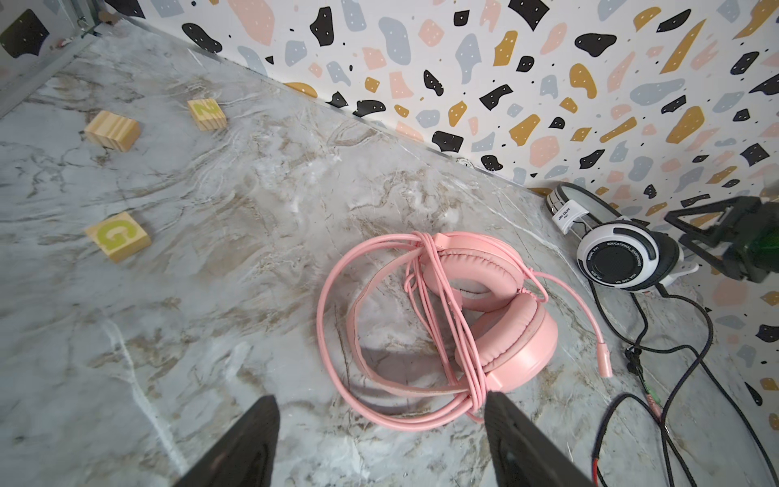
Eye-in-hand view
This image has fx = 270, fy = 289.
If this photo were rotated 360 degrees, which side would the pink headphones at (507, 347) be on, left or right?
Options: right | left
right
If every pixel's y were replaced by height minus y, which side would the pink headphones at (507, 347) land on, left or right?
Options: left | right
right
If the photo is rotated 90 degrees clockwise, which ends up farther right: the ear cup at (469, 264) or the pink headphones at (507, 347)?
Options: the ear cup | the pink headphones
the ear cup
